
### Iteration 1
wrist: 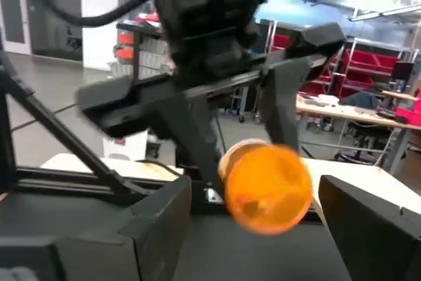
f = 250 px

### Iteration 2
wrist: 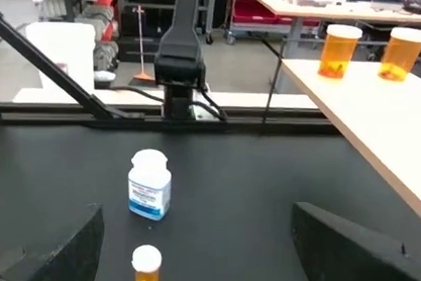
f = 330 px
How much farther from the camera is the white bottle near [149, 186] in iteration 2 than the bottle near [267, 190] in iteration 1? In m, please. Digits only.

0.288

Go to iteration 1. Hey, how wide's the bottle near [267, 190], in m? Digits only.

0.040

